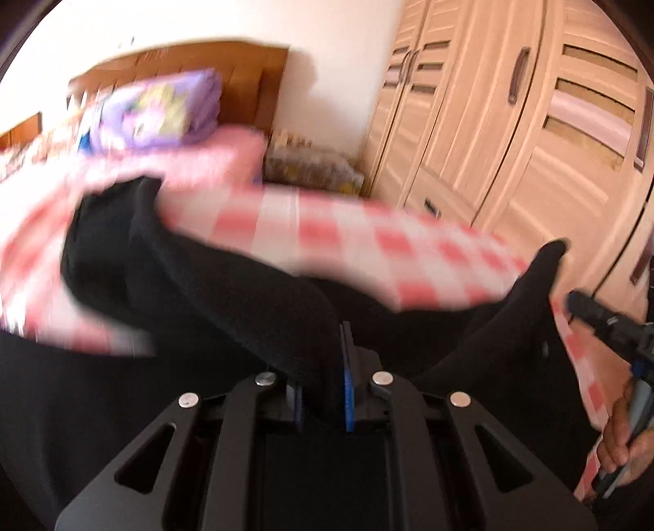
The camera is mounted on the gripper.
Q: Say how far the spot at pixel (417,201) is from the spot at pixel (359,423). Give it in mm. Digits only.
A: 949
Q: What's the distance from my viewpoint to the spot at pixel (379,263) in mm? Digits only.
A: 312
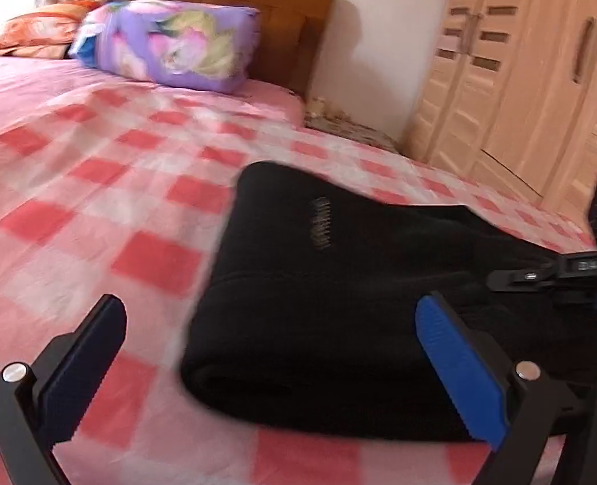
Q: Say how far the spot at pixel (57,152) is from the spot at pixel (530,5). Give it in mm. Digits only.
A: 1371
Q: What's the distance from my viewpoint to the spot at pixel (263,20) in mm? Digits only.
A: 1427
